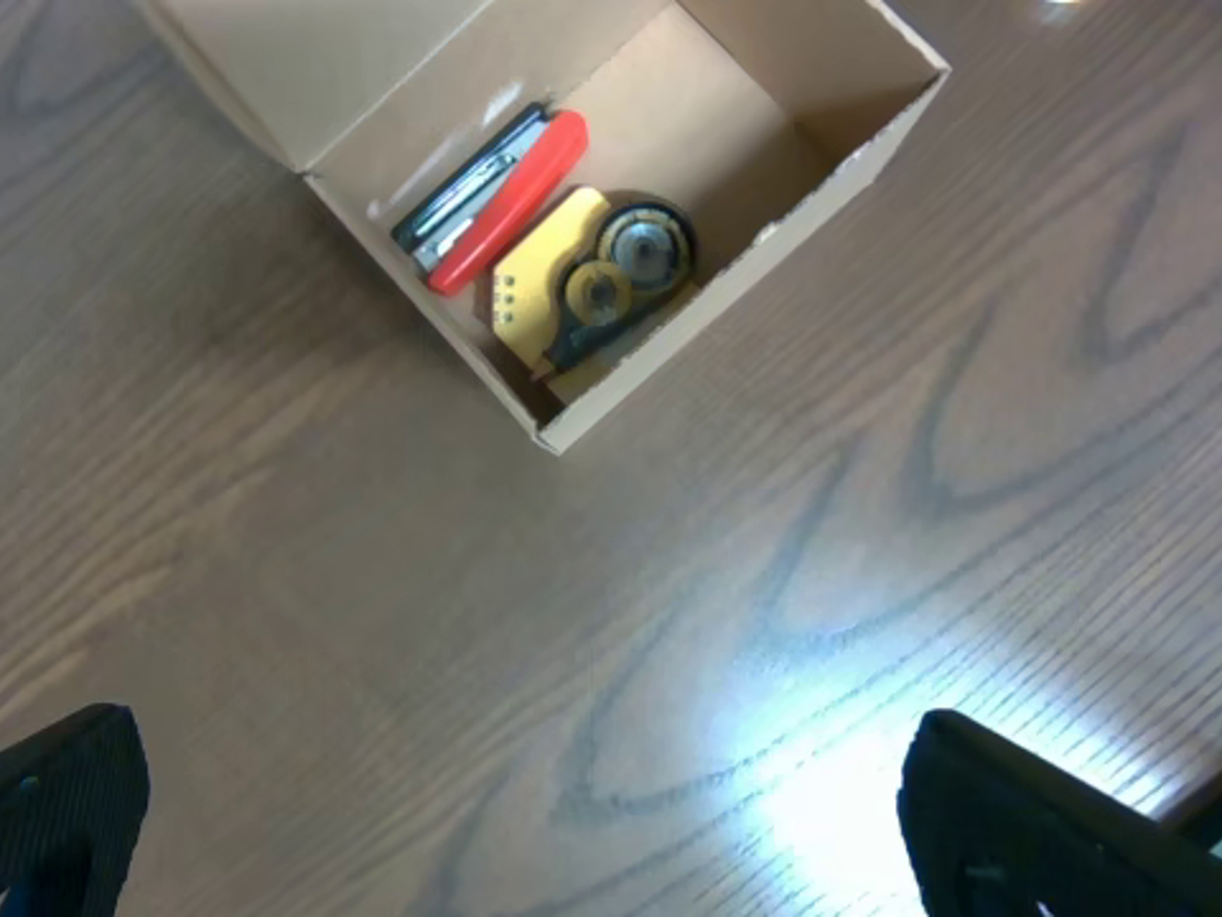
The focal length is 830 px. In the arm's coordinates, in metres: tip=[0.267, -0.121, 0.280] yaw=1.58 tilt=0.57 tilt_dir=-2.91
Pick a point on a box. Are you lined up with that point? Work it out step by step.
Box: pixel (749, 100)
Where the gripper would land: (600, 596)
Error right in the image ≈ 0.069 m
Error up in the image ≈ 0.230 m
Image right, in the arm's axes = (cos(yaw), sin(yaw)) = (cos(1.58), sin(1.58)) = (-0.009, 1.000)
Image up, in the arm's axes = (-sin(yaw), cos(yaw)) = (-1.000, -0.009)
Move = error right × image right + error up × image up = 0.069 × (-0.009, 1.000) + 0.230 × (-1.000, -0.009) = (-0.231, 0.067) m
Goal = tip + move = (0.267, -0.121) + (-0.231, 0.067) = (0.036, -0.054) m
Length of the move = √((-0.231)² + 0.067²) = 0.241 m
Lined up (within 0.02 m)? 0.241 ≥ 0.02, so no
